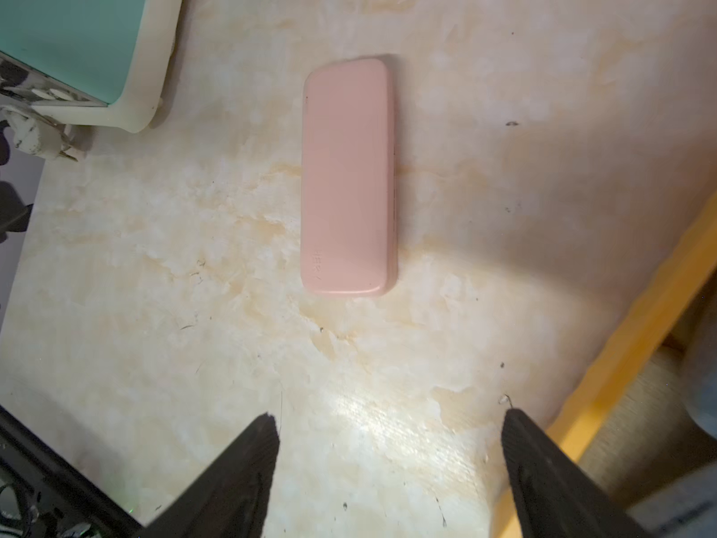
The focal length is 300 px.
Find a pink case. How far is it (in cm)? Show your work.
Location: (348, 177)
Edge pixels: (347, 60), (349, 295)
Size in the image = √((349 − 347)² + (295 − 60)²) = 235 px
Physical size ≈ 16.3 cm
Distance from the camera = focal length × physical size ÷ size in the image = 300 × 16.3 ÷ 235 = 20.8 cm
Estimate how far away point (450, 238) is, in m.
0.22
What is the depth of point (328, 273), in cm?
21.5
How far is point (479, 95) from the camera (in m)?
0.23
